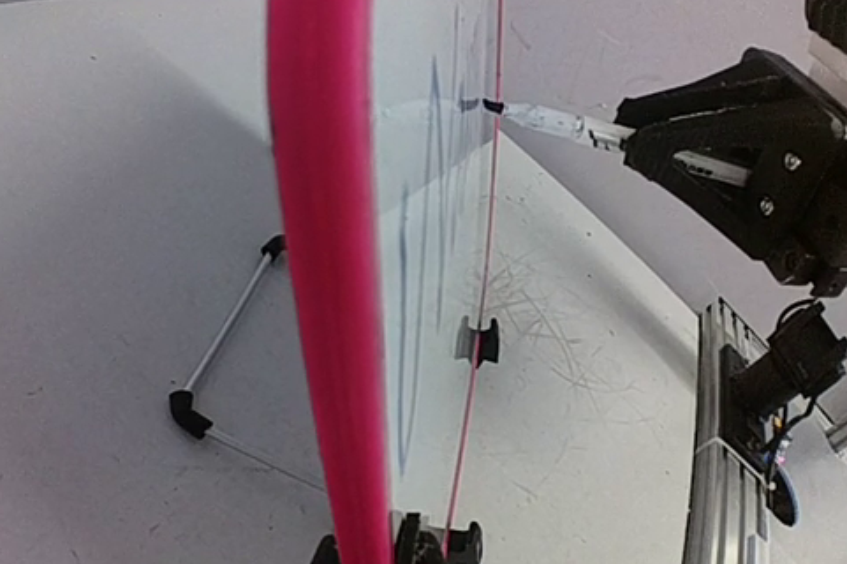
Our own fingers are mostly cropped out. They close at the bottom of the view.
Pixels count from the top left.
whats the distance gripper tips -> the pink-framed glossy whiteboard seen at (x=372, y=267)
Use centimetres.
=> It measures 7 cm.
